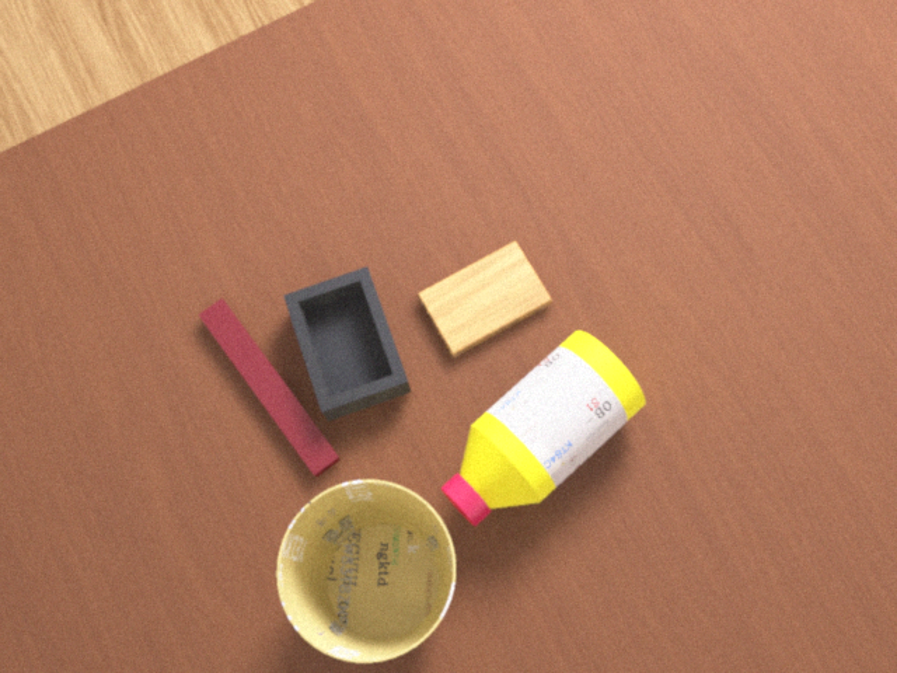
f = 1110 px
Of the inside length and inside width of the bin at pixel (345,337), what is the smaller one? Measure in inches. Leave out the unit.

1.6

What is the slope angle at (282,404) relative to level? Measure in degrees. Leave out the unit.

0

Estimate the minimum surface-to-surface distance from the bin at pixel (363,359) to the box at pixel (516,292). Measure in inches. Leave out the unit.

1.0

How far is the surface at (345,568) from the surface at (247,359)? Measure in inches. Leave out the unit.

5.7

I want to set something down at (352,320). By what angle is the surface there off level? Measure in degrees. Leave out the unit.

0

